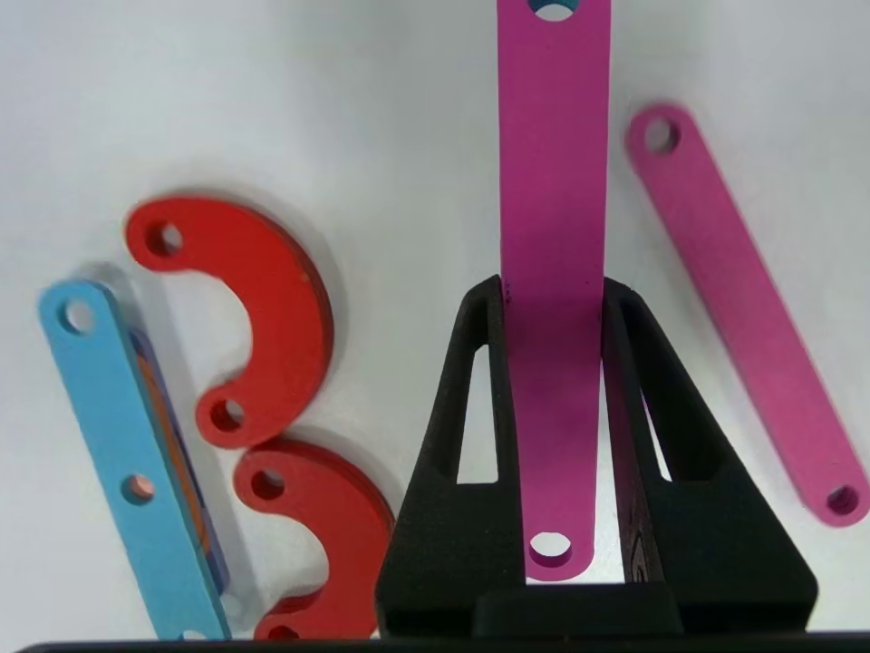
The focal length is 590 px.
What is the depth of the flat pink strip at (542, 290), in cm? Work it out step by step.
True size ~ 2.1 cm
Edges: (502, 290), (603, 290)
Apparent size = 603 - 502 = 101 px
Distance from the camera = focal length * true size / apparent size = 590 * 2.1 / 101 = 12.3 cm
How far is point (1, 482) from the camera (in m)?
0.18
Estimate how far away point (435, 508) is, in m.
0.08
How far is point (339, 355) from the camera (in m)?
0.17
